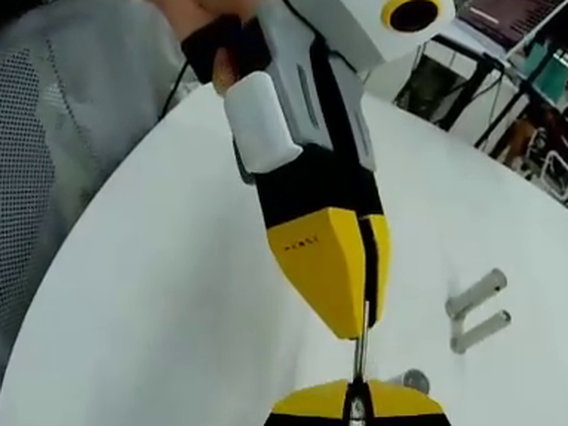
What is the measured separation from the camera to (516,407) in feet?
0.633

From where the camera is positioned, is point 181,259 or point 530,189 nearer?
point 181,259

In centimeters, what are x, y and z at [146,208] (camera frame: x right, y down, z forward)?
(-11.7, -0.6, 24.7)

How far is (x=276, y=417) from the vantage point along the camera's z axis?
73 millimetres

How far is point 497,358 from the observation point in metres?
0.229

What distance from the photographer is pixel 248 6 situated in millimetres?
115

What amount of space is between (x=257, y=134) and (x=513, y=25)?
2.173ft

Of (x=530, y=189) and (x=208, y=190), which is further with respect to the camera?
(x=530, y=189)

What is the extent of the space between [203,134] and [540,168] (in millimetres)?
2317

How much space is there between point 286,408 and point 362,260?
0.056 meters

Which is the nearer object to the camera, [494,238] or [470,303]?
[470,303]

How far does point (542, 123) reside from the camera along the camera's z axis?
1.571 meters

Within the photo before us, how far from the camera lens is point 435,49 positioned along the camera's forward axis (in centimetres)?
160.9

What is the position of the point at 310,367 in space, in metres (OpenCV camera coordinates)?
(0.015, 0.105, 0.196)

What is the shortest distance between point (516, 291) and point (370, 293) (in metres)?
0.310

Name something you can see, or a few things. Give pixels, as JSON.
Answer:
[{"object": "thin cotter pin", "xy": [359, 358]}]

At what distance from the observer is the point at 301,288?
0.108 metres

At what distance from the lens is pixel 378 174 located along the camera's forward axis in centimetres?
36.3
